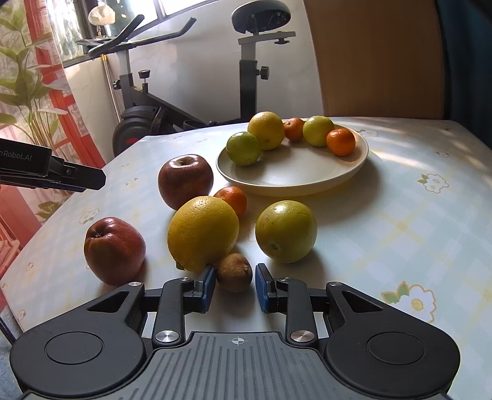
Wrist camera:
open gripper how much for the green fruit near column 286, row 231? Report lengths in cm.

5 centimetres.

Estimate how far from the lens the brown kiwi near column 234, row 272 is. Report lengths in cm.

13 centimetres.

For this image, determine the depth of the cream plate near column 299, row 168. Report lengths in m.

0.27 metres.

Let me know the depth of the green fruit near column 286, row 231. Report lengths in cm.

15 centimetres.

